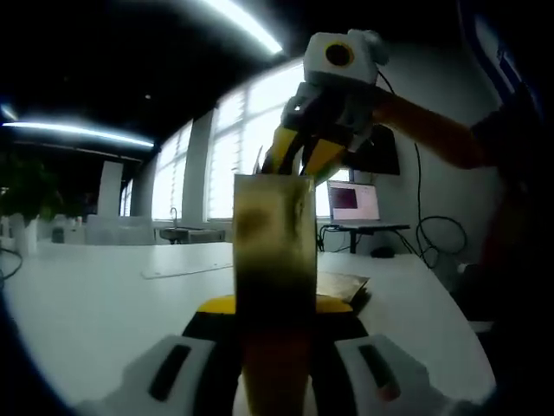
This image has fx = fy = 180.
The real-world distance between pixel <298, 142> and pixel <360, 228> is approximately 69 cm.
Comparing pixel <297, 227> and pixel <280, 68>, the smaller distance from the camera belongs to pixel <297, 227>.
The distance from pixel <297, 227> to pixel <248, 91> is 267 cm.
Pixel <385, 94> lies at roughly 20 cm from the camera.
A string stretched from pixel <371, 269> to pixel <385, 94> would measure 47 cm.
The range from the camera to pixel <298, 142> is 15 cm.
Pixel <248, 91> is at a depth of 213 cm.
In this image, the depth of pixel <360, 228> is roughly 74 cm.
